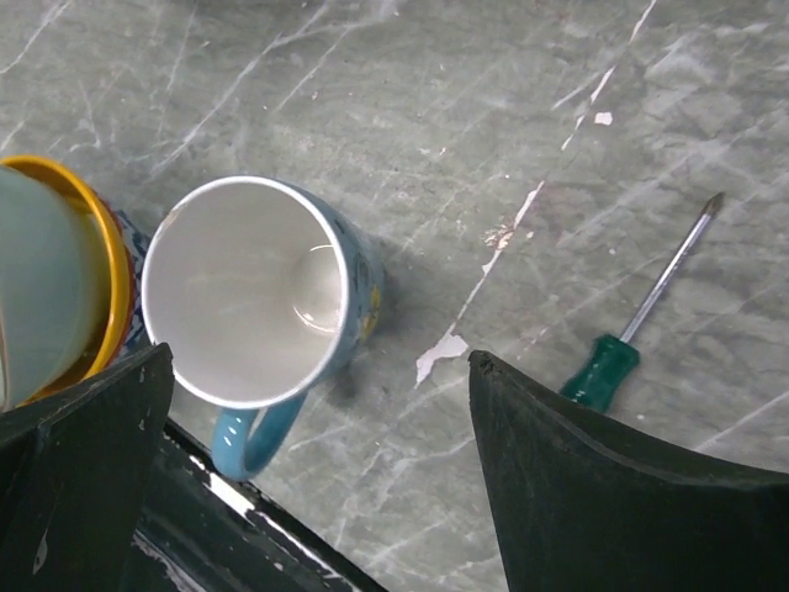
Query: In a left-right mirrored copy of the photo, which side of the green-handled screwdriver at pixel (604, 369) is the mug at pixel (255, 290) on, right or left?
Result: Right.
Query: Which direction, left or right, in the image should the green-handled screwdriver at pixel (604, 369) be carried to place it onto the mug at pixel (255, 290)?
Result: Left.
